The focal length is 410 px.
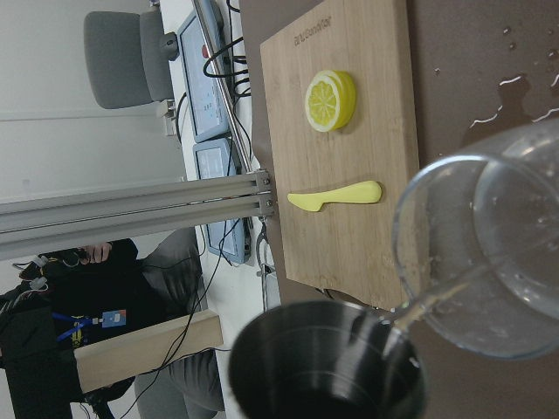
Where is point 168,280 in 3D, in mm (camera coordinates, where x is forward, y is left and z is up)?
(1440, 396, -247)

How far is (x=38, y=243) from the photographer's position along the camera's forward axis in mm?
469

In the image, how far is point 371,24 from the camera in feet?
1.27

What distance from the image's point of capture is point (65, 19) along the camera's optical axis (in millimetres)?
2222

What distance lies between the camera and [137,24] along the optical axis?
192.9 cm

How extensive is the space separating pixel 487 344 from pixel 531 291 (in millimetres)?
37

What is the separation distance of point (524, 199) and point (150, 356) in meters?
1.16

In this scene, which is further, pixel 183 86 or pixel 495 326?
pixel 183 86

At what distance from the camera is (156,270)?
1456 millimetres

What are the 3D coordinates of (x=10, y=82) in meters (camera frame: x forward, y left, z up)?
(2.084, 1.393, 0.666)

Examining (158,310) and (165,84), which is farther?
(165,84)

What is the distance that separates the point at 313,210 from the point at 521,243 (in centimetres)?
34.7

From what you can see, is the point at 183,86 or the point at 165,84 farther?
the point at 165,84

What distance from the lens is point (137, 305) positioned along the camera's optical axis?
4.889 feet

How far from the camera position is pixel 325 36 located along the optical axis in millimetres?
445

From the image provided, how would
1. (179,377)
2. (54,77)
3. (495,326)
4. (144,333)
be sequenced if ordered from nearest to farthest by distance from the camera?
(495,326)
(144,333)
(179,377)
(54,77)

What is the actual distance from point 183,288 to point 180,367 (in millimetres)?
278

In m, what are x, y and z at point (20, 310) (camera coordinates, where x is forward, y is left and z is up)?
(1.000, 0.642, -0.246)

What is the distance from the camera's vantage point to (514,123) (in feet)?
0.98

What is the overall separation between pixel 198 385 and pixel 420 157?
1.26 meters

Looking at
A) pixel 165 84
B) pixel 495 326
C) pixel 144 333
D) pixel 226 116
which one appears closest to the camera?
pixel 495 326

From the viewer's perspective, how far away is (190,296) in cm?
146.4

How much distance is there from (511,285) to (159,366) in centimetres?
115.4
